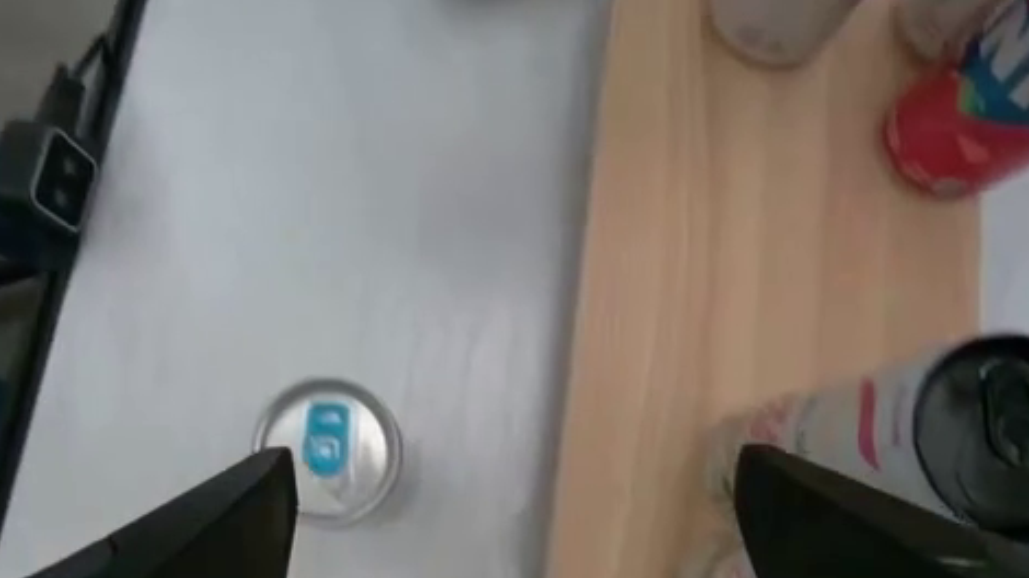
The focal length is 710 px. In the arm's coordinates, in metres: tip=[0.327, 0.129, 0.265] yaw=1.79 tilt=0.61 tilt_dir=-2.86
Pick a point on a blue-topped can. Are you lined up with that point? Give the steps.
Blue-topped can: pixel (327, 445)
Going straight down, the gripper lands at: (494, 537)
Gap right in the image ≈ -0.058 m
Gap up in the image ≈ 0.027 m
Image right, in the arm's axes = (cos(yaw), sin(yaw)) = (cos(1.79), sin(1.79)) = (-0.217, 0.976)
Image up, in the arm's axes = (-sin(yaw), cos(yaw)) = (-0.976, -0.217)
Move = gap right × image right + gap up × image up = -0.058 × (-0.217, 0.976) + 0.027 × (-0.976, -0.217) = (-0.014, -0.062) m
Goal = tip + move = (0.327, 0.129) + (-0.014, -0.062) = (0.313, 0.067) m
Distance to move = √((-0.014)² + (-0.062)²) = 0.064 m
Lined up (within 0.02 m)? 0.064 ≥ 0.02, so no
